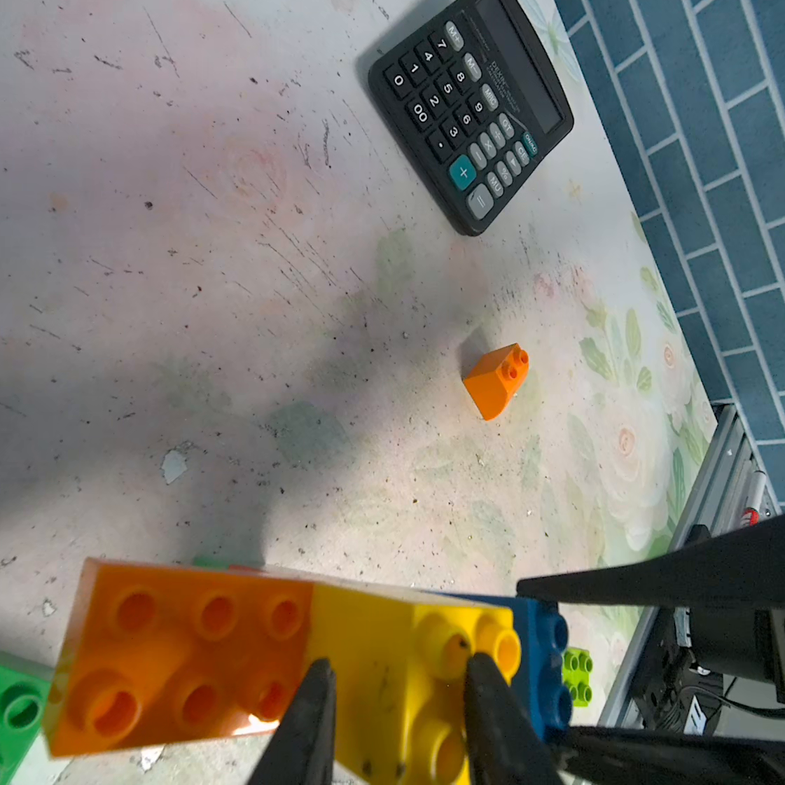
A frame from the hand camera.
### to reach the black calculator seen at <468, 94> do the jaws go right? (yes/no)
yes

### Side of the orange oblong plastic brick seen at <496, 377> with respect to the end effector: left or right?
right

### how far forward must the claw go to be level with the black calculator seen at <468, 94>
0.313 meters

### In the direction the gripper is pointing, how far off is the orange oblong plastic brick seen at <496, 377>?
0.203 meters

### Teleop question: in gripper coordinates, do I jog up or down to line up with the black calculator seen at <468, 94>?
up

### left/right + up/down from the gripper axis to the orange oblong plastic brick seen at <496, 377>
right: 0.060 meters, down: 0.035 meters

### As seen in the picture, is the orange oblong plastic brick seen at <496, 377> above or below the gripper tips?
above

